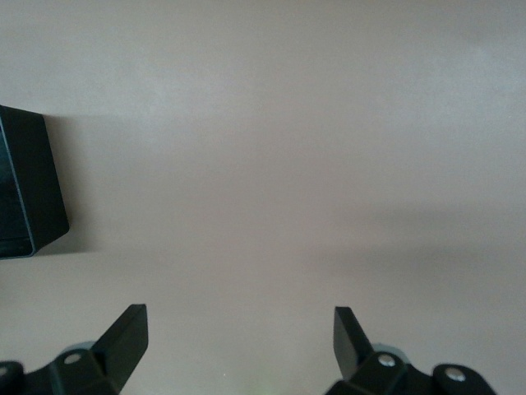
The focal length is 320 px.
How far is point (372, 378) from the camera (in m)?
0.097
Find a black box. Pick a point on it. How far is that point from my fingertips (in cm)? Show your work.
Where the fingertips would meet: at (244, 314), depth ≈ 16.4 cm
Black box: at (34, 220), depth ≈ 50.7 cm
Ahead = object depth - fingertip depth = 50.7 - 16.4 = 34.3 cm
Right of the fingertips ≈ -36.1 cm
Down from the fingertips ≈ -2.5 cm
Distance = sqrt(ahead^2 + right^2 + down^2) = sqrt(34.3^2 + (-36.1)^2 + (-2.5)^2) = 49.9 cm
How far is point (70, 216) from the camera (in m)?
0.596
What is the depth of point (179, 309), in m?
0.622
